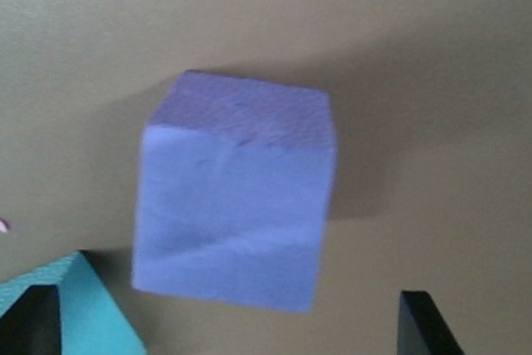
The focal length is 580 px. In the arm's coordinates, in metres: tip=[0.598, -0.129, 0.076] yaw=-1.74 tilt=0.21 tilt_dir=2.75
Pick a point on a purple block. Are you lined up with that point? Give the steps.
Purple block: pixel (231, 193)
Spot straight below the gripper: (237, 272)
Offset right in the picture ≈ -0.002 m
Offset up in the picture ≈ 0.028 m
Picture right, in the arm's axes = (cos(yaw), sin(yaw)) = (cos(-1.74), sin(-1.74)) = (-0.168, -0.986)
Picture up, in the arm's axes = (-sin(yaw), cos(yaw)) = (0.986, -0.168)
Move = offset right × picture right + offset up × picture up = -0.002 × (-0.168, -0.986) + 0.028 × (0.986, -0.168) = (0.028, -0.003) m
Target = tip + move = (0.598, -0.129) + (0.028, -0.003) = (0.626, -0.132) m
Length of the move = √(0.028² + (-0.003)²) = 0.028 m
Lined up (within 0.02 m)? 0.028 ≥ 0.02, so no
